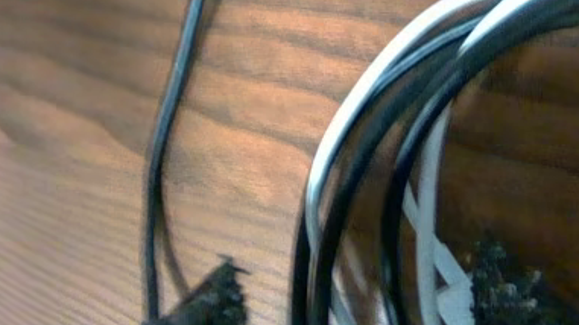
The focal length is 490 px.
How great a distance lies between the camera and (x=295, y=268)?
124mm

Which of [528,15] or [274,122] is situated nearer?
[528,15]

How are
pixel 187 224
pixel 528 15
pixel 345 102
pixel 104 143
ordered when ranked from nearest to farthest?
pixel 528 15, pixel 345 102, pixel 187 224, pixel 104 143

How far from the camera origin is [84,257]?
0.182 metres

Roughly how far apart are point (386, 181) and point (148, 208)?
82mm

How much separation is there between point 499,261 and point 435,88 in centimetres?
3.7

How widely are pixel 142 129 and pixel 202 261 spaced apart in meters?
0.048

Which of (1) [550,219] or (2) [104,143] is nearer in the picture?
(1) [550,219]

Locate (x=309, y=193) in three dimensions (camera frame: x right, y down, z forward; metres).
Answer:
(0.005, 0.007, 0.123)

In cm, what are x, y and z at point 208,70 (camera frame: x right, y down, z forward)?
(-2.4, -2.8, 15.0)

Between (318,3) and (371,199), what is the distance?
5.3cm

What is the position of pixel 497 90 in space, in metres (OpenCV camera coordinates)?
(0.045, -0.016, 0.102)

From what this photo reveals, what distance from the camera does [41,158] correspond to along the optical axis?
198mm

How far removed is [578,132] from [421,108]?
3.2cm

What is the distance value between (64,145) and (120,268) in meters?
0.052

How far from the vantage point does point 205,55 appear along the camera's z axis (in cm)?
15.0

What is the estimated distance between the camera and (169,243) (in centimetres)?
15.8

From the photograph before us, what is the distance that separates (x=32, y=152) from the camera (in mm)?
201

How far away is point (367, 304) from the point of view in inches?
4.70

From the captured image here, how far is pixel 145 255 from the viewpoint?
163mm

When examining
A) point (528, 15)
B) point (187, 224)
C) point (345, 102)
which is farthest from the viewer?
point (187, 224)

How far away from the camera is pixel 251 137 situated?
140 millimetres

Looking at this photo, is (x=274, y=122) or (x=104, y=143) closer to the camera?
(x=274, y=122)
